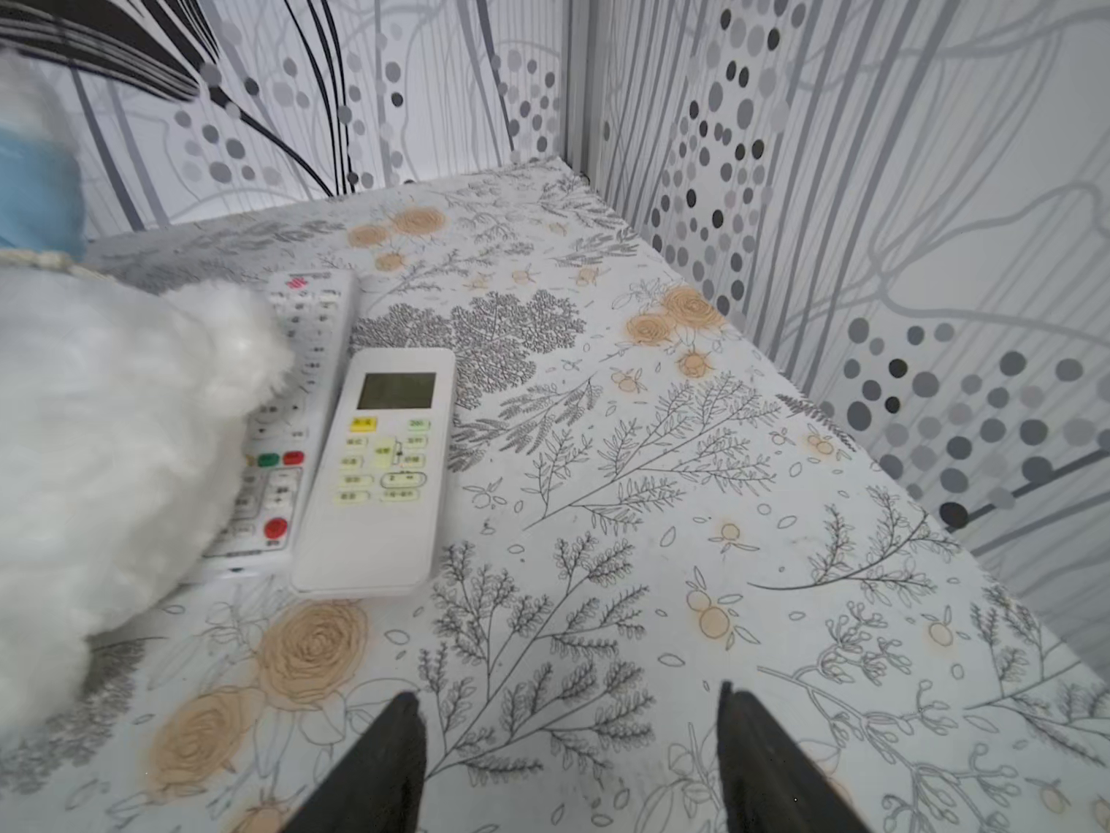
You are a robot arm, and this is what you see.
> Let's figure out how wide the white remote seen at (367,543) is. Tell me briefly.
Roughly 5.4 centimetres.
